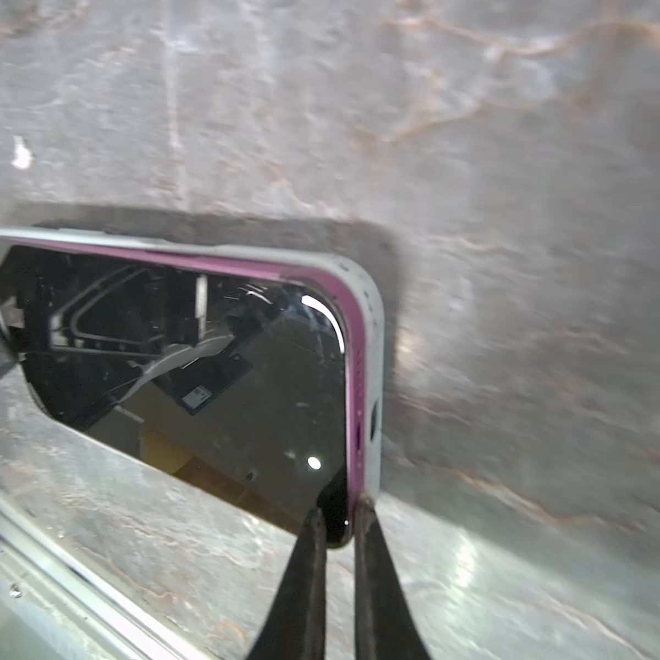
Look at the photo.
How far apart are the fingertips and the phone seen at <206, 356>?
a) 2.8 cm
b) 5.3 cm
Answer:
b
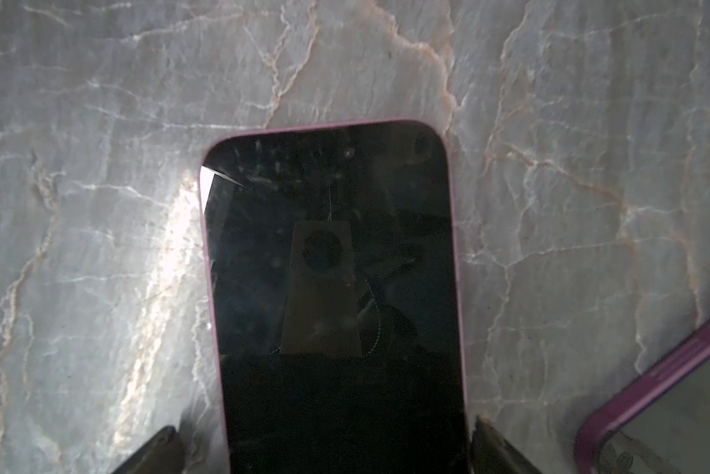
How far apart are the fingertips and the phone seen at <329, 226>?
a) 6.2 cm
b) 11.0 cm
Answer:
a
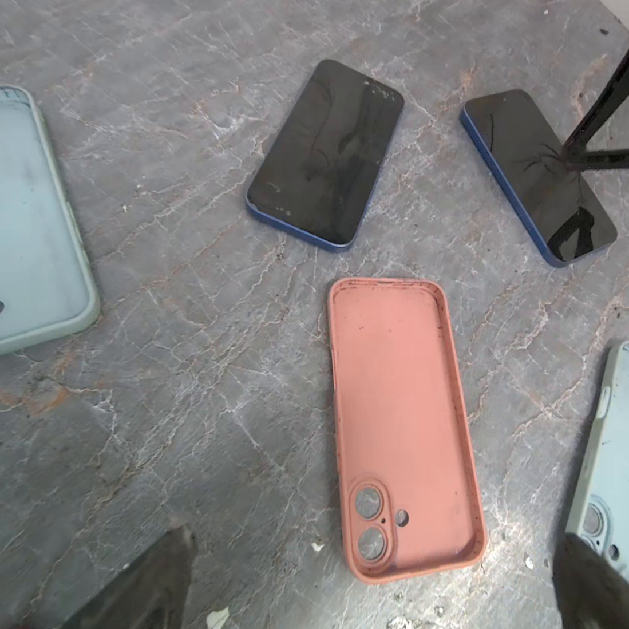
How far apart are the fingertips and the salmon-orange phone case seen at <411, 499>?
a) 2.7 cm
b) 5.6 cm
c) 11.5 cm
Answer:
c
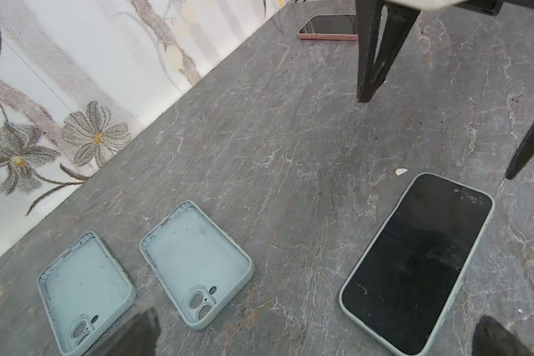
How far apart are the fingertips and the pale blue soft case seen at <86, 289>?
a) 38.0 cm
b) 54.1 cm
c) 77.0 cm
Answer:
a
